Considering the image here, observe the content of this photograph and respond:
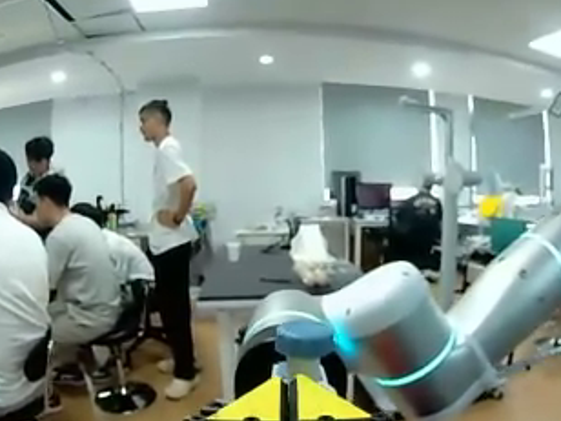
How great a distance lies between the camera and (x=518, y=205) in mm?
3554

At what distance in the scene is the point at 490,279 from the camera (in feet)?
1.249

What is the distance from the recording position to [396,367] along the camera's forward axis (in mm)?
340

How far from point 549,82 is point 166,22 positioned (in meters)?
4.567

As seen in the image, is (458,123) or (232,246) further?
(458,123)

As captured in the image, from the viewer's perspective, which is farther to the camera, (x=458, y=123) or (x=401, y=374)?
(x=458, y=123)

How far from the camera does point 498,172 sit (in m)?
5.502

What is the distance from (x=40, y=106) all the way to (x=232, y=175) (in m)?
2.981

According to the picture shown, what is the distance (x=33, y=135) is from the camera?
15.045ft

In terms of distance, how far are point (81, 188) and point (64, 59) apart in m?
1.993

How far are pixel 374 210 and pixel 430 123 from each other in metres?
1.683

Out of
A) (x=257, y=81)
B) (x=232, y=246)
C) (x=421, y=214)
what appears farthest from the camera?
(x=257, y=81)

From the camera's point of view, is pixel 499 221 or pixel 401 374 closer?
pixel 401 374

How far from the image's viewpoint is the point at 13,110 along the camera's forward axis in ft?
14.834

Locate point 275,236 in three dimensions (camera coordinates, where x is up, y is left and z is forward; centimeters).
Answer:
(-22.3, 3.9, 336.9)

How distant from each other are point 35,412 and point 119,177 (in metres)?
4.114

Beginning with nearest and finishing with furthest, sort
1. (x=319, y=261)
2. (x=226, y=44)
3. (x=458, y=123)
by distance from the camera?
(x=319, y=261) → (x=226, y=44) → (x=458, y=123)

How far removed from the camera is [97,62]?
3505mm

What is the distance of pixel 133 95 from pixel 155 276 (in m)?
3.451

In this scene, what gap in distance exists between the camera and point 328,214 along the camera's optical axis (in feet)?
16.702

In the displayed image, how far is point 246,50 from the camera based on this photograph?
366.1 centimetres

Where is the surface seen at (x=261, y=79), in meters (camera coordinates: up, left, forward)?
(1.690, 0.247, 4.781)

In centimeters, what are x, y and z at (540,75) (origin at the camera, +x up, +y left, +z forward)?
(171.8, -316.7, 377.7)
